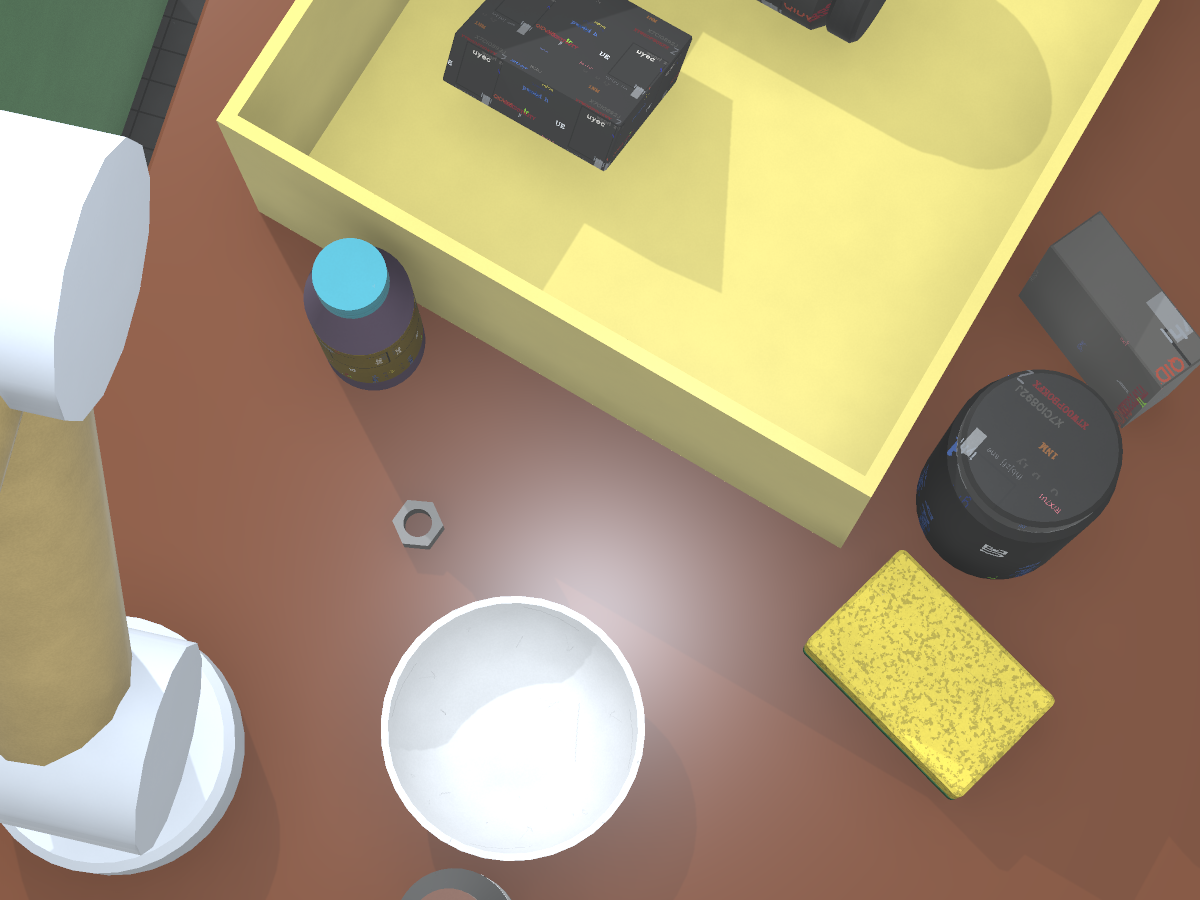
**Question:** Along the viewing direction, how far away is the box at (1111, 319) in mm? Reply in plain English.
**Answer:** From the viewpoint of this photo, the box at (1111, 319) is 974 mm away.

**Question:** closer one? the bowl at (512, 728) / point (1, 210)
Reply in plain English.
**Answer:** In this photo, of the bowl at (512, 728) and point (1, 210), the one closer to the camera is point (1, 210).

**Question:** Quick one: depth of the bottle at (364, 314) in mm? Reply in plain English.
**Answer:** The distance from the camera to the bottle at (364, 314) is 955 mm.

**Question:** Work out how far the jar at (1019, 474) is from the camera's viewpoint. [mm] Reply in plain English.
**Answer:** The z-distance from the camera to the jar at (1019, 474) is 917 mm.

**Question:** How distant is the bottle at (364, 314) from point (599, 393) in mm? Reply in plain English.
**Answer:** The estimated distance from the bottle at (364, 314) to point (599, 393) is 118 mm.

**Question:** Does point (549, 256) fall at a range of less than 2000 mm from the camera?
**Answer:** Yes

